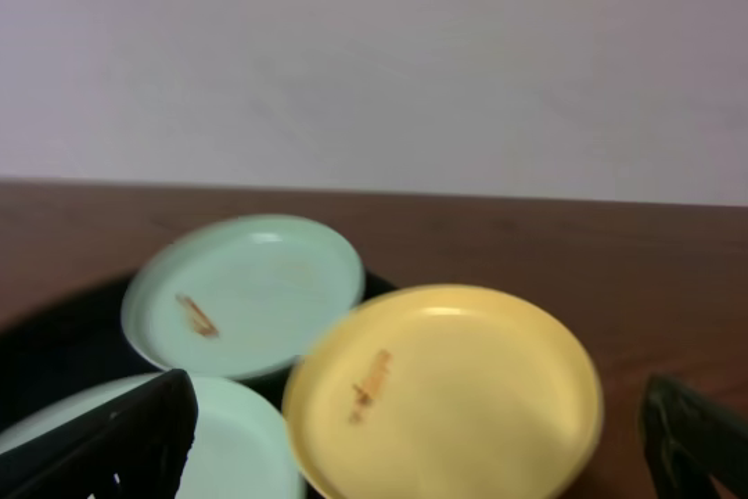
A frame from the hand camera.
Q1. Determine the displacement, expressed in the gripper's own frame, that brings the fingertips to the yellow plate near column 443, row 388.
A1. Right by 2.0 cm / down by 13.6 cm / forward by 15.9 cm

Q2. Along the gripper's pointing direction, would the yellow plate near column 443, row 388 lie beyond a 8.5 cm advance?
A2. Yes

